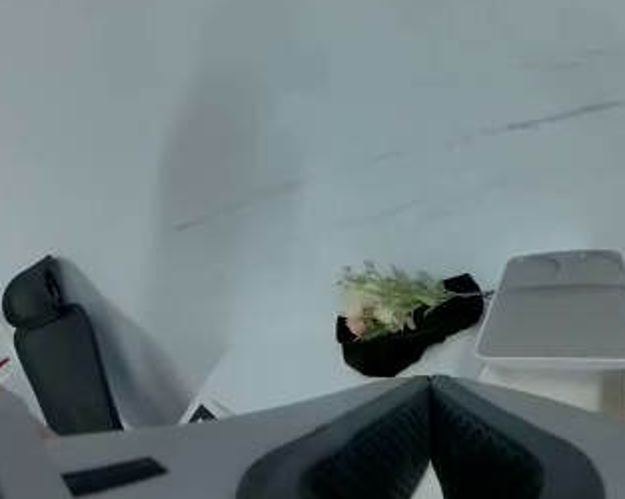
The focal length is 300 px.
- From the camera, how far is the point at (574, 176), in centimeters?
= 44.0
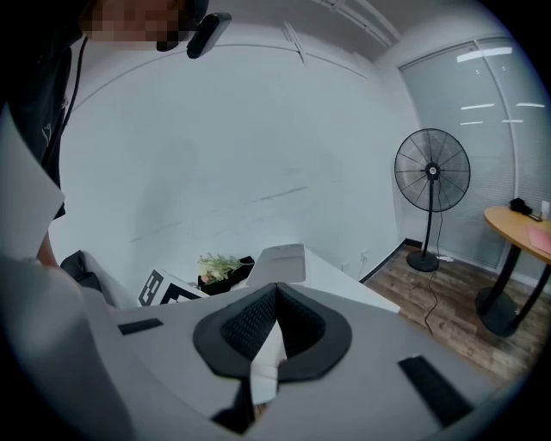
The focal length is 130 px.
- From the camera, how far is the point at (390, 288), in centimeters?
= 97.7
